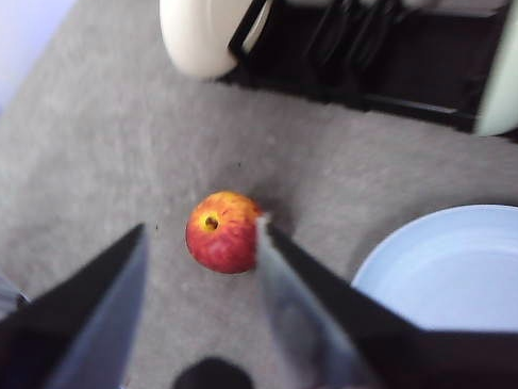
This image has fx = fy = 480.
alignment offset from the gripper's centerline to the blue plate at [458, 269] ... 7.6 inches right and 5.9 inches down.
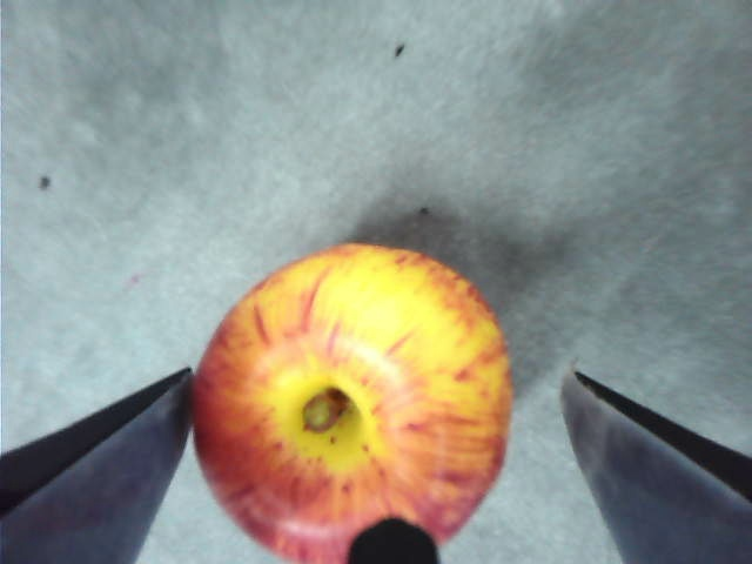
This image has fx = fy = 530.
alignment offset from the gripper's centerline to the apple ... 0.2 inches left and 0.8 inches up.
